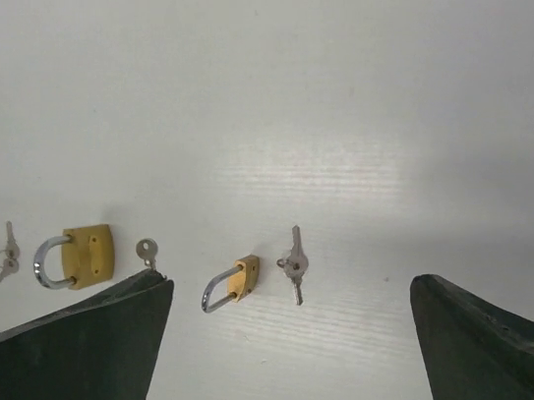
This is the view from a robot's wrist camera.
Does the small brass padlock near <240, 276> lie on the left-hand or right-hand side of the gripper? My answer: left.
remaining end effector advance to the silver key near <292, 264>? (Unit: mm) I'd say 98 mm.
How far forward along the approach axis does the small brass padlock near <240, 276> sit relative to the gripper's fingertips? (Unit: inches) The small brass padlock near <240, 276> is 3.3 in ahead.
